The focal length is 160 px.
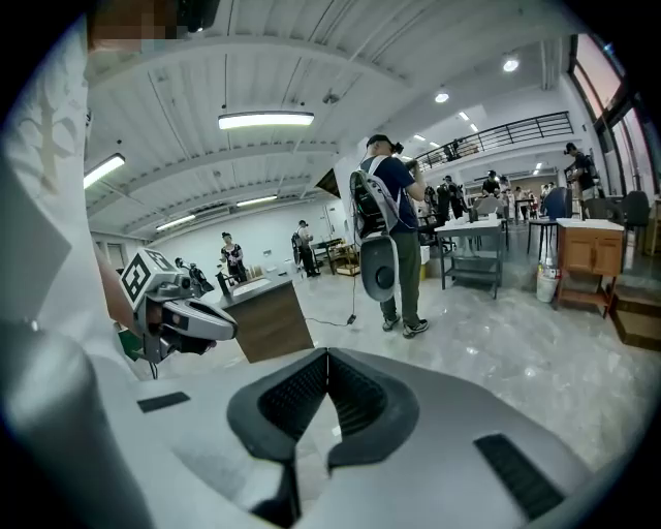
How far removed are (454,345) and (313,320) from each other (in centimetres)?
151.3

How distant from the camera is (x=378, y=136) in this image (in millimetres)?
933

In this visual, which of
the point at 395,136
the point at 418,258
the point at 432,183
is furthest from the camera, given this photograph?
the point at 432,183

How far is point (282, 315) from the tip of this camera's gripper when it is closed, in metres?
0.955

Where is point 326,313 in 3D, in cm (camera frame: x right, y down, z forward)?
(-2.6, 54.7, 202.6)

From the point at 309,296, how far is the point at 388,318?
1765 mm

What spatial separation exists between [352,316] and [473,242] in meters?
1.643

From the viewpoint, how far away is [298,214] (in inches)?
198.81

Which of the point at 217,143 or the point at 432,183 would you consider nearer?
the point at 217,143

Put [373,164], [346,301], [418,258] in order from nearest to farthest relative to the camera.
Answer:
[373,164] < [418,258] < [346,301]

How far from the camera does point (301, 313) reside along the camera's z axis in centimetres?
106.1

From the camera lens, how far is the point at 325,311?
6.839ft

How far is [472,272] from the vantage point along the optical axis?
61.15 inches

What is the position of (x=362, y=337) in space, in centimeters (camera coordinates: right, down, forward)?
(30.8, 60.6, 137.8)

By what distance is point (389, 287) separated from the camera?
1.009 m

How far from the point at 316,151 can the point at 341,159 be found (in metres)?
0.635

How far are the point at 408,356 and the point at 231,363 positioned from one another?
1.695 meters

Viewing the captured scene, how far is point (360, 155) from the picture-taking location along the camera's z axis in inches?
101.77

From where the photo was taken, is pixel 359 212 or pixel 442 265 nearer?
pixel 359 212

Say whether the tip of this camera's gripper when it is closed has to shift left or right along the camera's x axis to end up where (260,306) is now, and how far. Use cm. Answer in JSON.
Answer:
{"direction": "left", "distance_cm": 40.7}

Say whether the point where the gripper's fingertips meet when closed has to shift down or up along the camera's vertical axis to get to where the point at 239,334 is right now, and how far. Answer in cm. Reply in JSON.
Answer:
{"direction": "down", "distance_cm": 32.0}

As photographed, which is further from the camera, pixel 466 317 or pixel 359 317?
pixel 359 317

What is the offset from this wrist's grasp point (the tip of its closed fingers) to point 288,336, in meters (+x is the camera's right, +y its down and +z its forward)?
(-0.270, 0.389, 0.912)

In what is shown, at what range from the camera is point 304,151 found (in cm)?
251.5

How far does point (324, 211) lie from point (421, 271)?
405.8 centimetres

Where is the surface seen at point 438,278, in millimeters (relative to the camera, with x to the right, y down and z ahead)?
(1641, 94, 2065)

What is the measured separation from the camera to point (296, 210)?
196.24 inches
